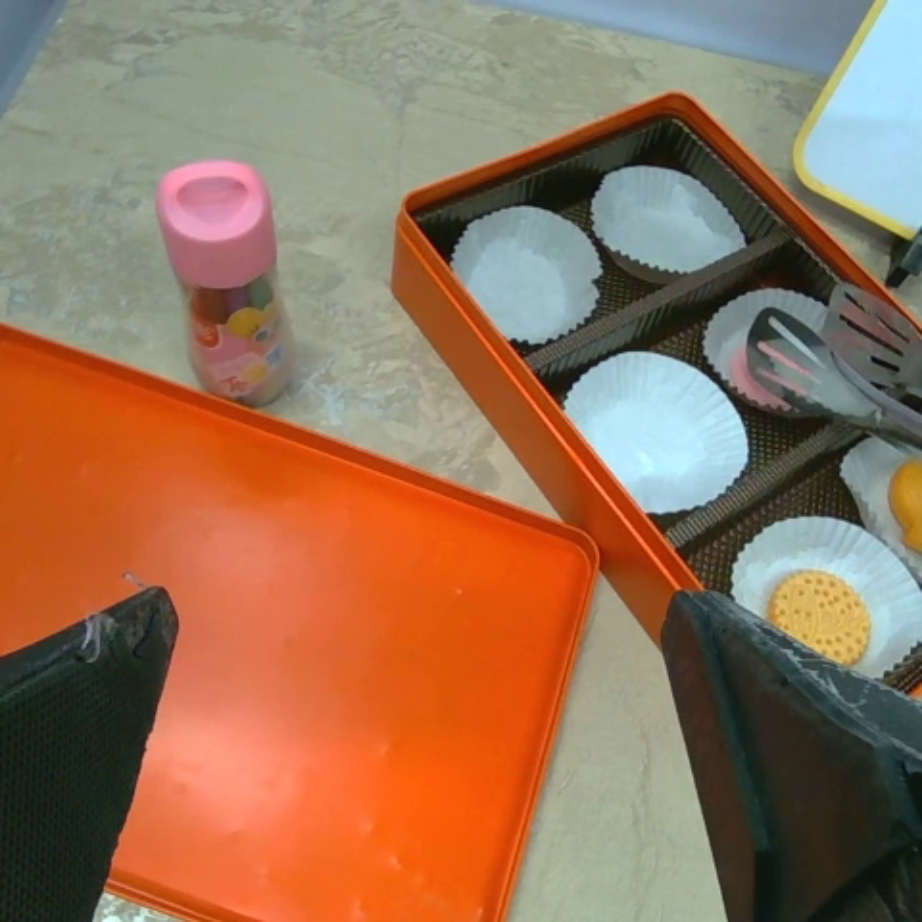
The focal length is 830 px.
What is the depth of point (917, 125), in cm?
47.7
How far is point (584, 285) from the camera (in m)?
0.434
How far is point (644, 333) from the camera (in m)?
0.425
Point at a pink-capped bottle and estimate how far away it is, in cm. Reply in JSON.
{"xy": [225, 279], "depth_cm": 31.9}
